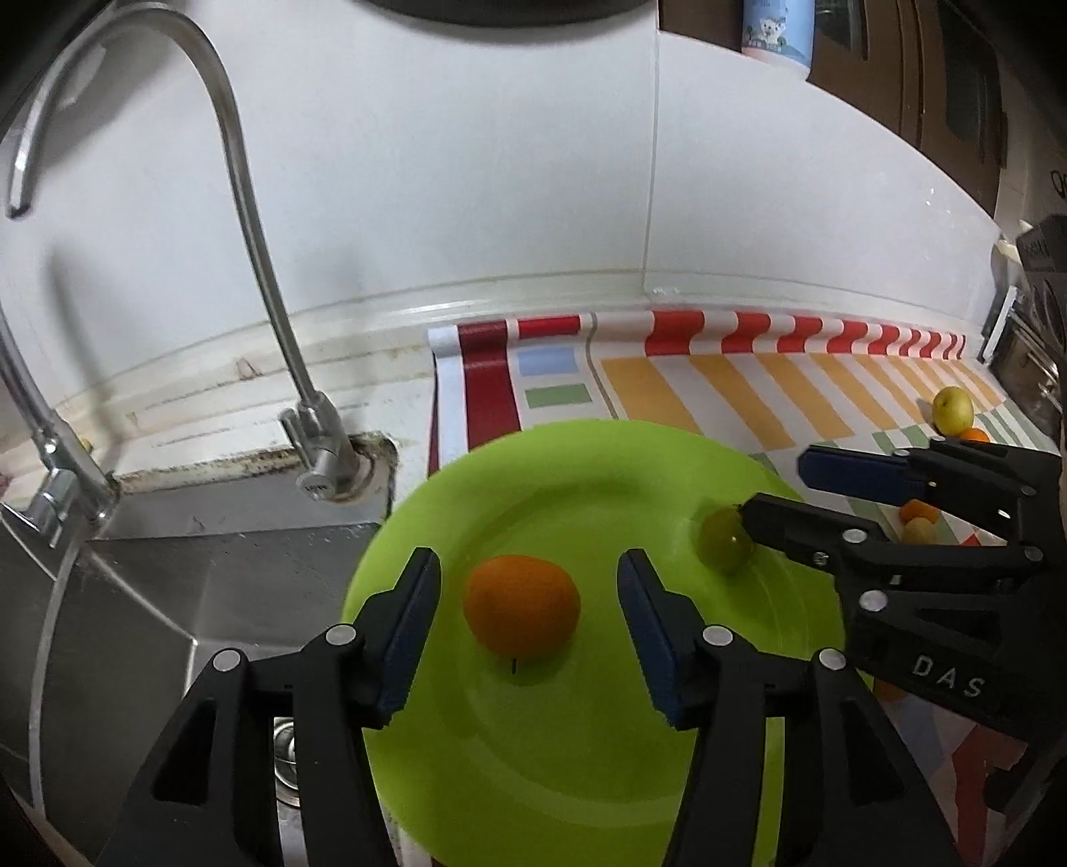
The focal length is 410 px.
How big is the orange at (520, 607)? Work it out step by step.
Actual size ≈ 3.9 cm
Opposite edges: (462, 599), (578, 616)
Size in the image = √((578 − 462)² + (616 − 599)²) = 117 px
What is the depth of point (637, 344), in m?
0.29
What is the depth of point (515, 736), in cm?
11.9
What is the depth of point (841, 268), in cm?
27.3
